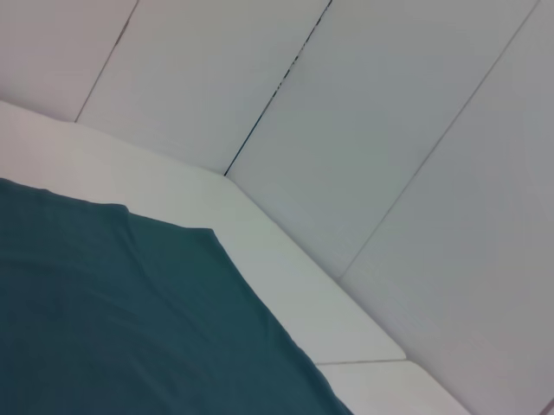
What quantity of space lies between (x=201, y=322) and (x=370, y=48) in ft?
2.300

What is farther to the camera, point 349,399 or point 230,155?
point 230,155

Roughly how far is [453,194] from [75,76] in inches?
26.12

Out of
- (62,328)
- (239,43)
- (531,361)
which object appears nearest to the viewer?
(62,328)

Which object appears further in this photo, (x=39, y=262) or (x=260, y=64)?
(x=260, y=64)

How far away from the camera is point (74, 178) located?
2.393 ft

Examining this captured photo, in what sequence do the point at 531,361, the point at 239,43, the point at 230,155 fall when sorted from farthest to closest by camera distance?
the point at 230,155
the point at 239,43
the point at 531,361

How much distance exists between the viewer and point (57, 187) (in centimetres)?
67.7

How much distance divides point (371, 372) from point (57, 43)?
684 millimetres

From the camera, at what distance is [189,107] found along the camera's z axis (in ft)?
3.457

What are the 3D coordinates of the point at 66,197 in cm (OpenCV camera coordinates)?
(-25.2, -1.6, 65.2)

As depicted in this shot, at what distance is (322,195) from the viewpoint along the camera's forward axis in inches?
42.20

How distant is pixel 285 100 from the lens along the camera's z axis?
1161mm

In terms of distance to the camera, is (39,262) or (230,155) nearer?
(39,262)

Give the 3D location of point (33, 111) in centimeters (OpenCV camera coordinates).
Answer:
(-38.7, -16.3, 86.6)

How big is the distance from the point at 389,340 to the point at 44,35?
0.738 m

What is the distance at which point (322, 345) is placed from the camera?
72.4 centimetres

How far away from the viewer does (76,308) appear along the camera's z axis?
1.567ft

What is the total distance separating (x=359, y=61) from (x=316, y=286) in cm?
46.5

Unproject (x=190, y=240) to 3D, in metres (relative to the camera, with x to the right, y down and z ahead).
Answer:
(-0.115, 0.043, 0.753)

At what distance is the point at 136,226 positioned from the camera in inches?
27.46

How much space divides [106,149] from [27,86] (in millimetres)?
153

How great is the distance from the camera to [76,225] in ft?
2.005
